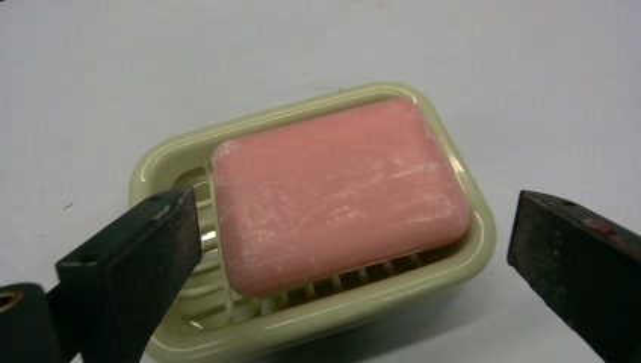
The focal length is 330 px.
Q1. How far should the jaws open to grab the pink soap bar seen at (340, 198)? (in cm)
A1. 5.2 centimetres, roughly.

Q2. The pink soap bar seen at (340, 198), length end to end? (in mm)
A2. Somewhere around 75 millimetres.

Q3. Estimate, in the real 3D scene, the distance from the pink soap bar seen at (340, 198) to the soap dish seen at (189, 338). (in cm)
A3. About 6.3 centimetres.

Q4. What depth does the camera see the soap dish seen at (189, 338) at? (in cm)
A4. Close to 9.9 centimetres.

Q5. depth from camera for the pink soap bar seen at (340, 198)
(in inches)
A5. Roughly 4.0 inches.

